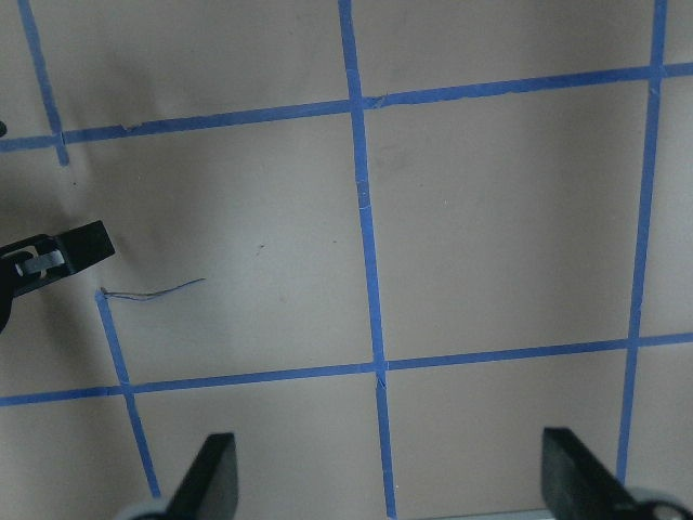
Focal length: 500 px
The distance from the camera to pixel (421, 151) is 41.7 cm.
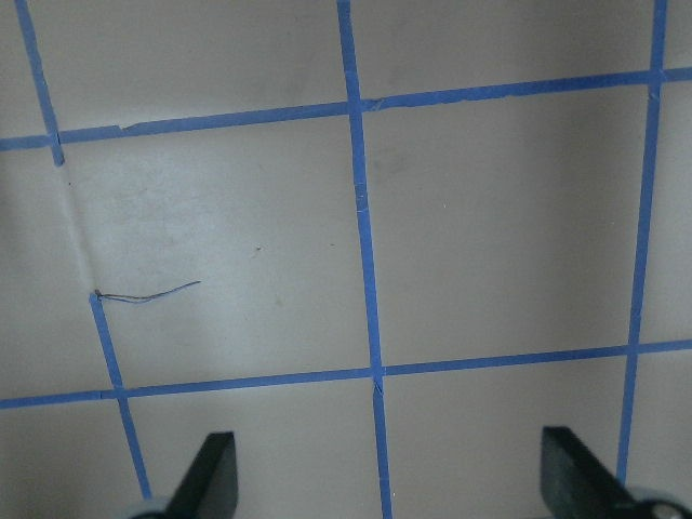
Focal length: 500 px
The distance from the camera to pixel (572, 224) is 43.2 cm.
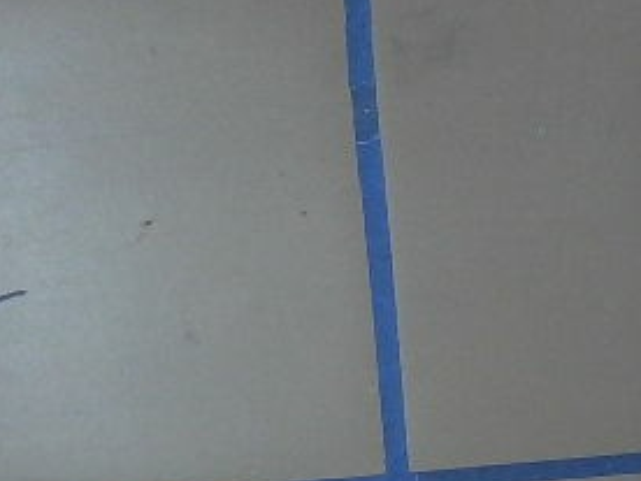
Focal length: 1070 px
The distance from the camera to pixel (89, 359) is 46.6 cm.
